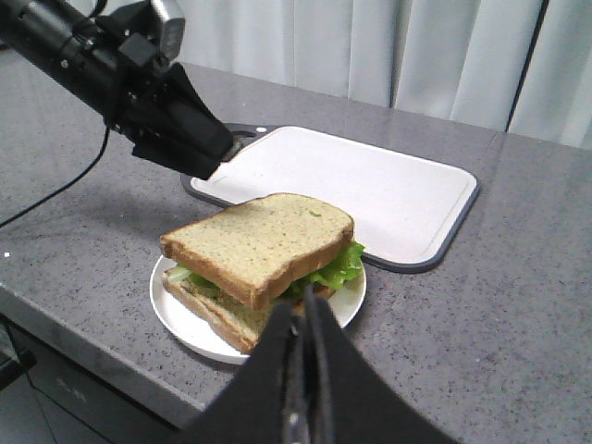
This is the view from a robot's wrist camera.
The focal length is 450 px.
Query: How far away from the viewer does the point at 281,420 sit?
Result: I'd estimate 6.7 centimeters.
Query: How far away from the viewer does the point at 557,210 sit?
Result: I'd estimate 53.4 centimeters.
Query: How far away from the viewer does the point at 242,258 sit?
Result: I'd estimate 33.8 centimeters.
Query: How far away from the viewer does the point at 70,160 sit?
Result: I'd estimate 60.7 centimeters.
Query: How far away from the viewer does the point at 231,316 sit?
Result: I'd estimate 34.7 centimeters.
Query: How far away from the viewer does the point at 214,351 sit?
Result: I'd estimate 32.2 centimeters.
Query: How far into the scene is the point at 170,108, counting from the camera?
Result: Roughly 34.8 centimeters.
